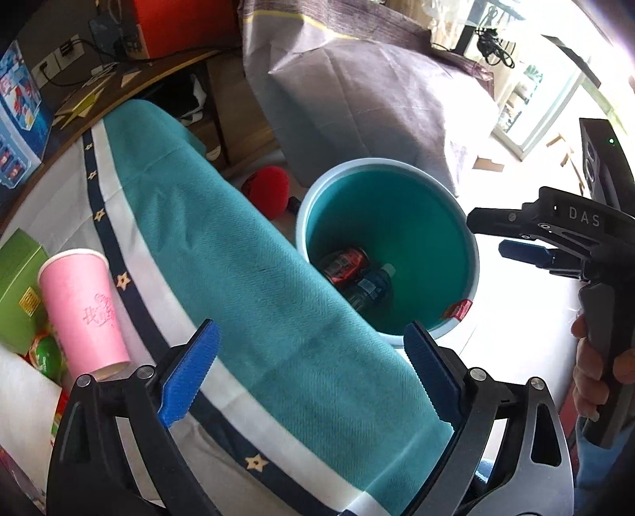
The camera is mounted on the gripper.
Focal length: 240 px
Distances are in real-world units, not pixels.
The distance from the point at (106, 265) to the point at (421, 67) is 556mm.
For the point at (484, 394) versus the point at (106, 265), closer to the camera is the point at (484, 394).
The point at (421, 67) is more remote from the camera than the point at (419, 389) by 172mm.
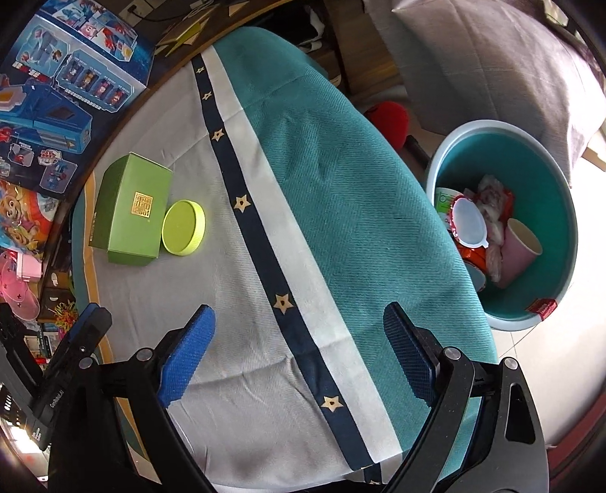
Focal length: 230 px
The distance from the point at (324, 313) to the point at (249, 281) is 64mm.
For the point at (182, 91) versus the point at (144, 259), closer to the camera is the point at (144, 259).
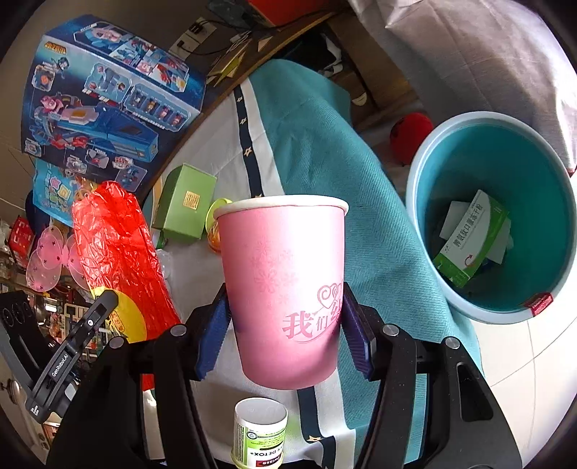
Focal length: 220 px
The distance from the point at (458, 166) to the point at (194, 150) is 503mm.
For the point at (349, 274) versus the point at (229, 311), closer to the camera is the point at (229, 311).
